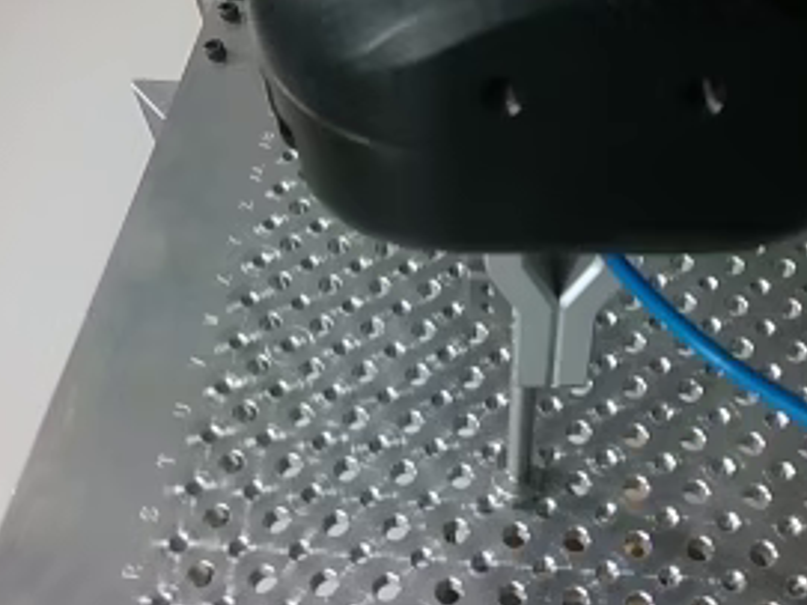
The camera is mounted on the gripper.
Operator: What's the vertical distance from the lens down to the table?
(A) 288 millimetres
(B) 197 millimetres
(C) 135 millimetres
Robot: A
